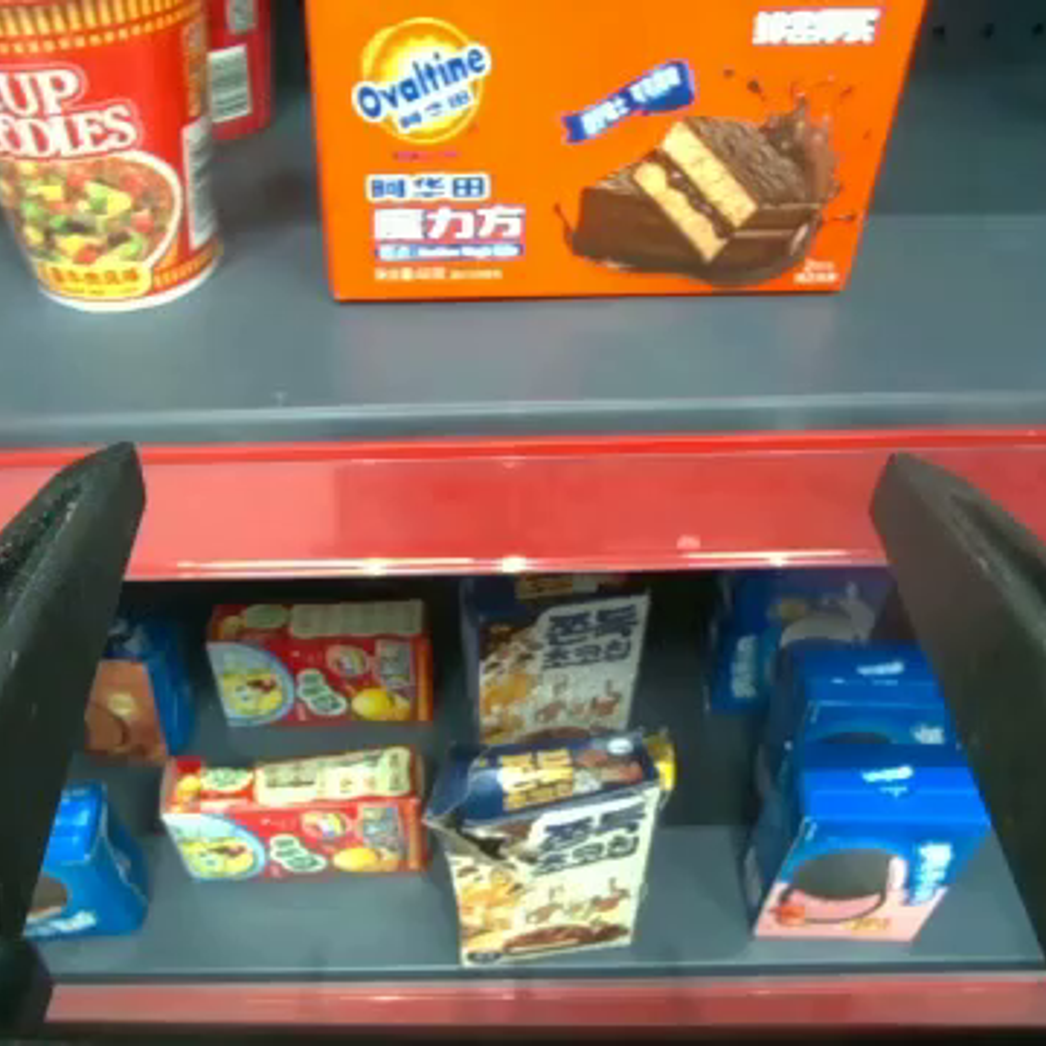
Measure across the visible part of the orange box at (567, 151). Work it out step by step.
True size ≈ 17.2 cm
Opposite edges: (318, 151), (884, 151)
Size in the image = 884 - 318 = 566 px
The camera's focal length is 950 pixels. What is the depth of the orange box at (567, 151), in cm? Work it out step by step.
Depth = focal length * true size / size in the image = 950 * 17.2 / 566 = 28.9 cm
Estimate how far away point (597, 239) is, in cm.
30.4
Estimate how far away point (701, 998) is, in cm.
55.7
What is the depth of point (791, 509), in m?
0.271
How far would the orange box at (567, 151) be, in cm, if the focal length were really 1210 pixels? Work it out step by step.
Depth = focal length * true size / size in the image = 1210 * 17.2 / 566 = 36.8 cm
